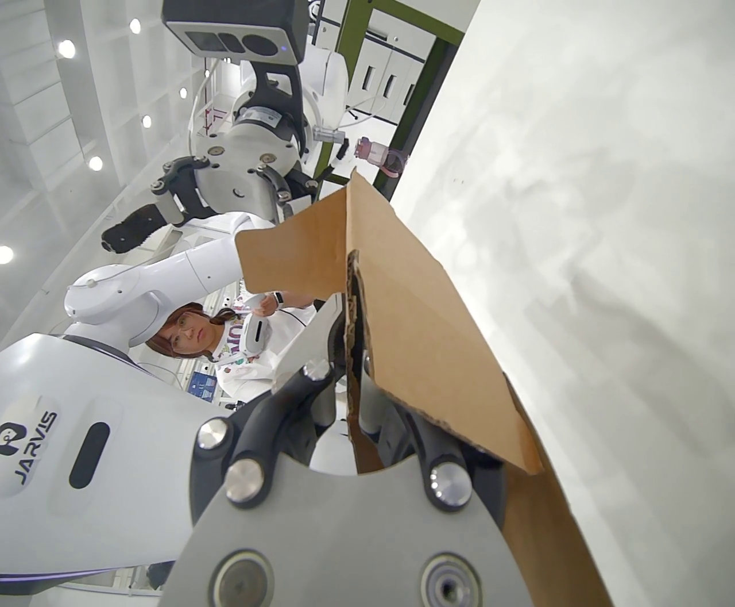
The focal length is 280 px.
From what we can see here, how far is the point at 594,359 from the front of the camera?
0.179m

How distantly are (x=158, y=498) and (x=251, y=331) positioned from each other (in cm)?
65.5

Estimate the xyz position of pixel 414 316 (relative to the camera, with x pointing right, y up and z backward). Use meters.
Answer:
(0.018, -0.010, -0.090)

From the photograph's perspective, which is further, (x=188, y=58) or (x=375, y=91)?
(x=188, y=58)

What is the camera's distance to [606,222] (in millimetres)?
183

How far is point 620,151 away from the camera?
17.8cm

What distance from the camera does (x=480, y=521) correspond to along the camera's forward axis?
5.2cm

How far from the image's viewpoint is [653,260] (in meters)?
0.153

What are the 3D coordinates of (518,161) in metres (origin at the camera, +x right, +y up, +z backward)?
(0.163, 0.127, -0.272)

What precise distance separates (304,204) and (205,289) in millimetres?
395

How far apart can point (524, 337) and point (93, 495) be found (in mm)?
476

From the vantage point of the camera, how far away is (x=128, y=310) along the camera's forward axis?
1.446 feet

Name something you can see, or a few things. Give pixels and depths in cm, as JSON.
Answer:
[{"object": "carton", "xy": [413, 321], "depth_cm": 8.7}]

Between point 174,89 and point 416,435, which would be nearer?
point 416,435

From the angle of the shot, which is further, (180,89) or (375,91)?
(180,89)

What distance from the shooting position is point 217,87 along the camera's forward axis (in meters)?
5.719

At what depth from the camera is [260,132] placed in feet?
0.663

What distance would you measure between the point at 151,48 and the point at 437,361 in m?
6.769
